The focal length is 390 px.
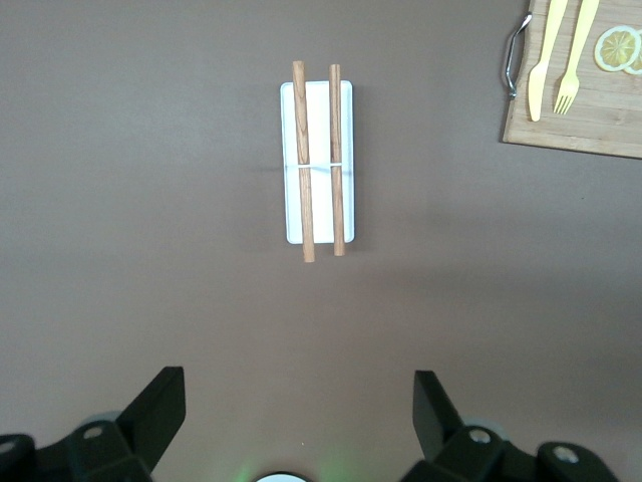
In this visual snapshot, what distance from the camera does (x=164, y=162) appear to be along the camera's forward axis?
59.9 cm

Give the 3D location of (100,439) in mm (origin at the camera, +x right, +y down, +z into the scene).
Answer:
(-59, 51, 102)

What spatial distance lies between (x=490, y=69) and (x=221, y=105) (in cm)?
40.4

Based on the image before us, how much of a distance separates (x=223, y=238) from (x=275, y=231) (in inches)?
3.34

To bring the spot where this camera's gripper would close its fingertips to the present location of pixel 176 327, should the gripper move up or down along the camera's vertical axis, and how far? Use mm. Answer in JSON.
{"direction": "down", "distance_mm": 77}

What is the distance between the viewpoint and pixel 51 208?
61.4cm

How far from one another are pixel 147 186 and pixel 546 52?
0.626m

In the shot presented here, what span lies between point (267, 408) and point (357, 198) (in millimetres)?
398

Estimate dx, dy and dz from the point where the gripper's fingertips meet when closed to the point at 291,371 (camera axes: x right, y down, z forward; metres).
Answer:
(-0.046, 0.154, 0.504)

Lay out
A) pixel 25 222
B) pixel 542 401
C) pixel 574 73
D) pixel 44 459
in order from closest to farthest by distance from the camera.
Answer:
pixel 44 459 → pixel 574 73 → pixel 25 222 → pixel 542 401

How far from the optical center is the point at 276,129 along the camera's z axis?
590 millimetres

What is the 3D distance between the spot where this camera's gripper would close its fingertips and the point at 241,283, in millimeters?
490

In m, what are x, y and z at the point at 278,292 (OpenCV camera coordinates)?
(-0.075, 0.078, 0.641)

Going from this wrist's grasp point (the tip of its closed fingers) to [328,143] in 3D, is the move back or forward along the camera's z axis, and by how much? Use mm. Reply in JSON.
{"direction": "forward", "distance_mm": 424}

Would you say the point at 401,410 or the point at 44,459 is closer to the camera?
the point at 44,459

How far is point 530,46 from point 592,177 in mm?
223

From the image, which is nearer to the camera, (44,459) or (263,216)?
(44,459)

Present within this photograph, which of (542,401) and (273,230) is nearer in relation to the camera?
(273,230)

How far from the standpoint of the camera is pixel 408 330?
0.654 metres

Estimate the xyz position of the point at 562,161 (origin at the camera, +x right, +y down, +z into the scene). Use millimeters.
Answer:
(369, -130, 598)

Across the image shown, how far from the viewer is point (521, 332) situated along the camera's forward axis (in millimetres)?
654

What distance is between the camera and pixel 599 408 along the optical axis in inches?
26.81

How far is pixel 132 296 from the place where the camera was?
2.108 ft

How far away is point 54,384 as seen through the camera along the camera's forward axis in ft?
2.211

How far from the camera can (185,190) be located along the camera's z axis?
0.608 meters

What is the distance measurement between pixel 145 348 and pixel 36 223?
0.877 ft

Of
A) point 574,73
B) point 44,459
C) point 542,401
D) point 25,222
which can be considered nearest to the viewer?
point 44,459
